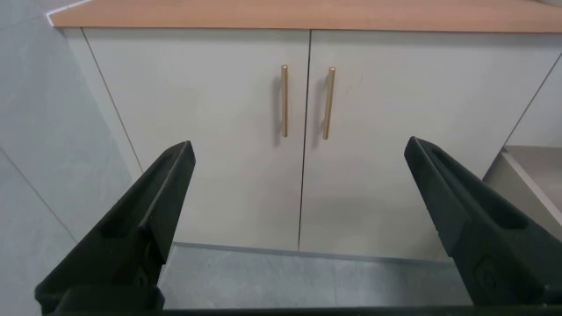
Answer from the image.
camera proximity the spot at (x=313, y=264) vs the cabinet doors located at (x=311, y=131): The cabinet doors located at (x=311, y=131).
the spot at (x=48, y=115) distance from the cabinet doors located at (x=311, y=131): 0.484 m.
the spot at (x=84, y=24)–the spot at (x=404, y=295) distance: 1.052 m.
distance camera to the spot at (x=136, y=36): 0.491 m.
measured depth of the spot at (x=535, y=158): 0.593 m.
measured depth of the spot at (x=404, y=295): 0.870 m.
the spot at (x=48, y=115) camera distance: 0.488 m.
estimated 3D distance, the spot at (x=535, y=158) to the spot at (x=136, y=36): 0.838 m.
